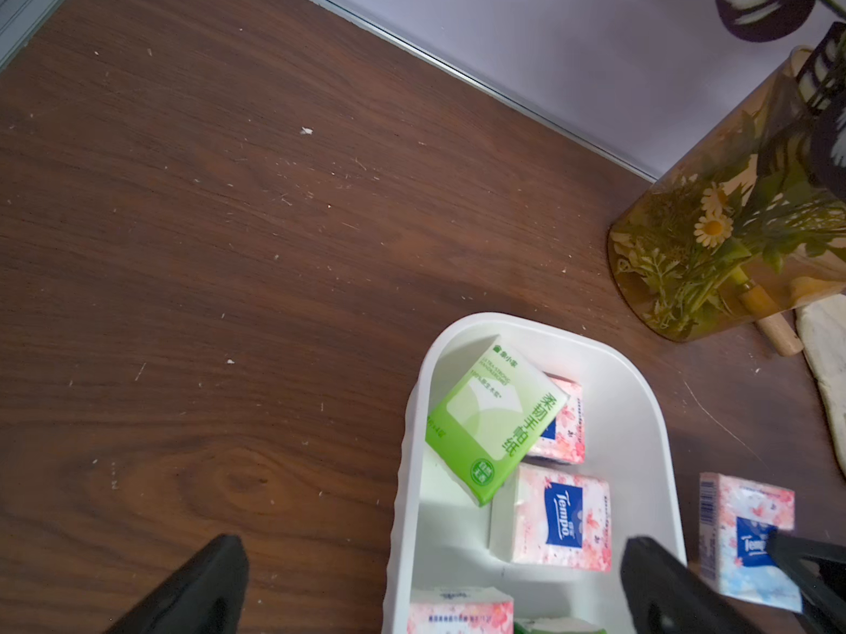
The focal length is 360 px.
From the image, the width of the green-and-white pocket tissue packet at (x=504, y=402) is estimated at 5.0 cm.
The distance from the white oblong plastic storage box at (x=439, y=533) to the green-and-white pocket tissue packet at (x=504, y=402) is 8.7 cm.
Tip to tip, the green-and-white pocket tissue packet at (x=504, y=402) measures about 7.1 cm.
